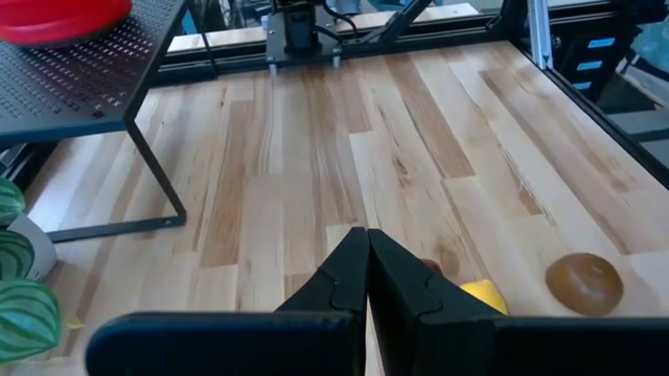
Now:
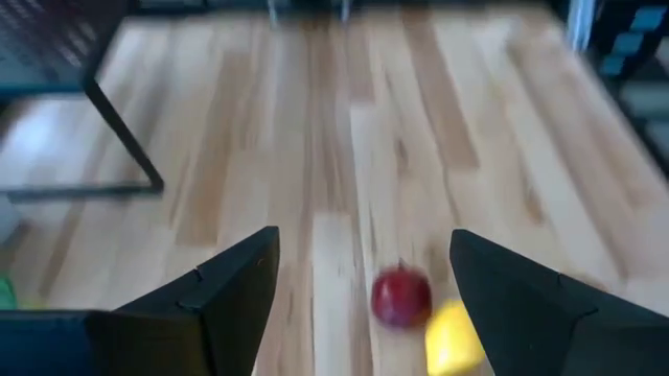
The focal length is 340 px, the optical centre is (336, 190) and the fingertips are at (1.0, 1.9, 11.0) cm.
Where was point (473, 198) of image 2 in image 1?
[471, 200]
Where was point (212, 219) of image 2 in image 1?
[233, 240]
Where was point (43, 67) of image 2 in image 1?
[91, 111]
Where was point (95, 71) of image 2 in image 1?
[134, 115]
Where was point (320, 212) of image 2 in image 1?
[332, 225]
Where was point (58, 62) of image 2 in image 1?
[103, 105]
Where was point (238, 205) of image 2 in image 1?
[256, 226]
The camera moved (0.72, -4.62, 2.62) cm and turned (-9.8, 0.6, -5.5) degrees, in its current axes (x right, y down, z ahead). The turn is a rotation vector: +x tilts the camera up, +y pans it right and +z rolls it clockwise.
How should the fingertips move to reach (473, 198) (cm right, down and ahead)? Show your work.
Match in image 1: (471, 200)
Lens distortion: small
Without the rotation = (471, 200) rotated by (9.8, -0.6, 5.5) degrees = (469, 155)
Shift in y = 155 - 198 = -43 px
Pixels from centre = 155 - 190 = -35 px
Depth = (focal length · move down - pixels from centre · move ahead) / shift = (340 · (-4.62) - (-35) · 2.62) / (-43) = (-1570.8 - (-91.7)) / (-43) = -1479.1 / (-43) = 34.4 cm
Right of the camera = (x - centre x) · depth / focal length = (473 - 336) · 34.4 / 340 = 13.9 cm
Down from the camera = (y - centre y) · depth / focal length = (198 - 190) · 34.4 / 340 = 0.8 cm
From the fingertips = (right, down, depth) - fingertips = (13.9, 0.8, 34.4) - (1.0, 1.9, 11.0) = (12.9, -1.1, 23.4) cm
Between the fingers? no
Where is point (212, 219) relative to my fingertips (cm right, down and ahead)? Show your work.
Match in image 1: (233, 240)
Lens distortion: small
Without the rotation = (233, 240) rotated by (9.8, -0.6, 5.5) degrees = (228, 171)
Shift in y = 171 - 219 = -48 px
Pixels from centre = 171 - 190 = -19 px
Depth = (focal length · move down - pixels from centre · move ahead) / shift = (340 · (-4.62) - (-19) · 2.62) / (-48) = (-1570.8 - (-49.78)) / (-48) = -1521.02 / (-48) = 31.7 cm
Right of the camera = (x - centre x) · depth / focal length = (212 - 336) · 31.7 / 340 = -11.6 cm
Down from the camera = (y - centre y) · depth / focal length = (219 - 190) · 31.7 / 340 = 2.7 cm
From the fingertips = (right, down, depth) - fingertips = (-11.6, 2.7, 31.7) - (1.0, 1.9, 11.0) = (-12.6, 0.8, 20.7) cm
Between the fingers? no
